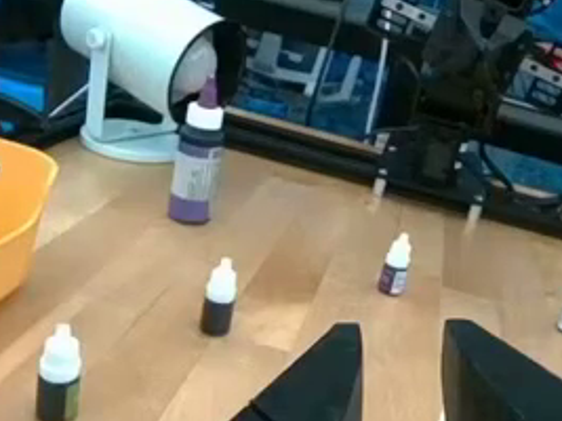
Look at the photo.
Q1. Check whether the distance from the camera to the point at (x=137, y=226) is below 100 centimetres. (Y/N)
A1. Y

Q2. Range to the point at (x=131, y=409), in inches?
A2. 13.9 inches from the camera.

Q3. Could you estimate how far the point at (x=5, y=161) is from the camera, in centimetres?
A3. It's roughly 43.3 centimetres from the lens.

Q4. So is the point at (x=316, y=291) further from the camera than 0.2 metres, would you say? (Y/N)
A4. Y

